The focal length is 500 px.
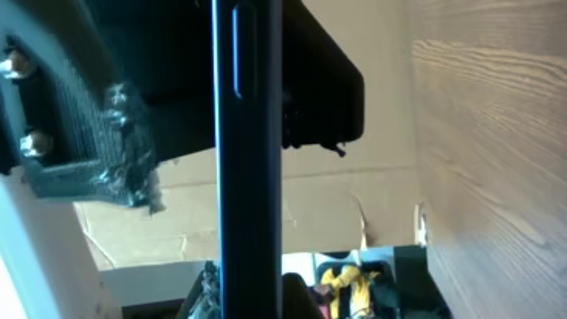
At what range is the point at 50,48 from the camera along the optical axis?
10.7cm

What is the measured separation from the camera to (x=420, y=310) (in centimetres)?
348.1

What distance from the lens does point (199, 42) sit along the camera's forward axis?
0.160 m

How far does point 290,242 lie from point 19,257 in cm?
71.4

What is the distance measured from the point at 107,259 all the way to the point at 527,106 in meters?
0.800

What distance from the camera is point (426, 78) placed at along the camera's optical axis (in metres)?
0.777

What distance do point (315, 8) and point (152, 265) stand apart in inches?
22.43

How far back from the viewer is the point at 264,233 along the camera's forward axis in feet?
0.237

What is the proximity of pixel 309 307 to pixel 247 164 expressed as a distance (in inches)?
0.98

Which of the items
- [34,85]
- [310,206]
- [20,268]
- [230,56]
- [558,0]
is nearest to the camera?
[230,56]

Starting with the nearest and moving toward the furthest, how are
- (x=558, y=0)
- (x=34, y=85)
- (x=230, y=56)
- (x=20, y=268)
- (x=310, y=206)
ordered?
(x=230, y=56) → (x=34, y=85) → (x=20, y=268) → (x=558, y=0) → (x=310, y=206)

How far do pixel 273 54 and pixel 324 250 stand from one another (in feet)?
2.978

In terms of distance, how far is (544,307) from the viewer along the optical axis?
47.6 cm

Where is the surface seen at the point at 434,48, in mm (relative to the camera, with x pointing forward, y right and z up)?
(714, 216, 159)

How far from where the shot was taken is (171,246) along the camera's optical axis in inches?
38.24

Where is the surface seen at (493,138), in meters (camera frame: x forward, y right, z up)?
(0.539, 0.222, 0.023)

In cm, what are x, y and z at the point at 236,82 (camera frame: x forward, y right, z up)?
(6.9, -0.7, 1.1)

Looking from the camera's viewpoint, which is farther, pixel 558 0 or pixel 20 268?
pixel 558 0

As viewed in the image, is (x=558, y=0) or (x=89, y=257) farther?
(x=558, y=0)

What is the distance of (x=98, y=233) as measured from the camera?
0.963m

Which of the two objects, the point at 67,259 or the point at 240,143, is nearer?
the point at 240,143

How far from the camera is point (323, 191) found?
0.933 meters

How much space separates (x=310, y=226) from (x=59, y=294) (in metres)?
0.691
